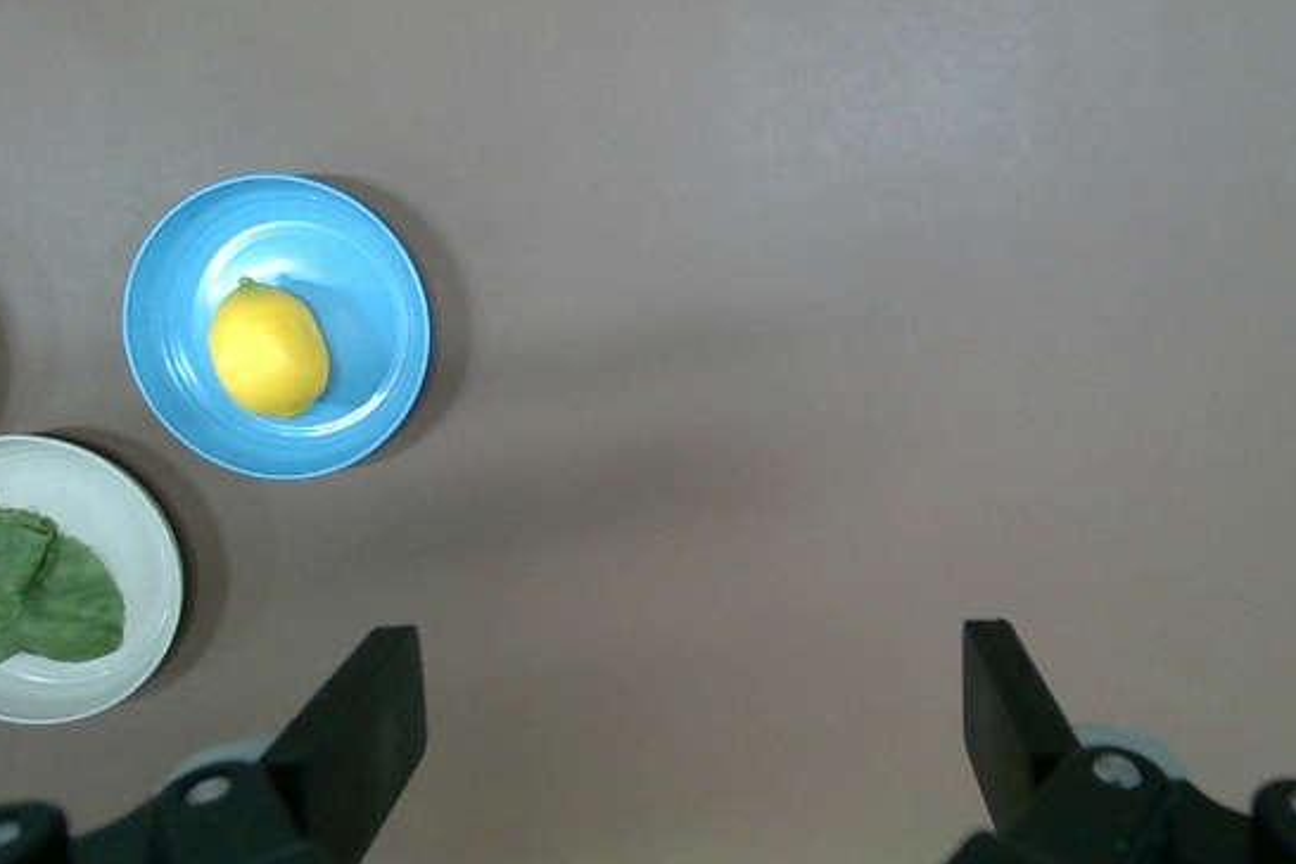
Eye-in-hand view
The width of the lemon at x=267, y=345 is 2.9 inches.
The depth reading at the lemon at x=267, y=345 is 21.7 inches.
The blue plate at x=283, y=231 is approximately 7.7 inches in width.
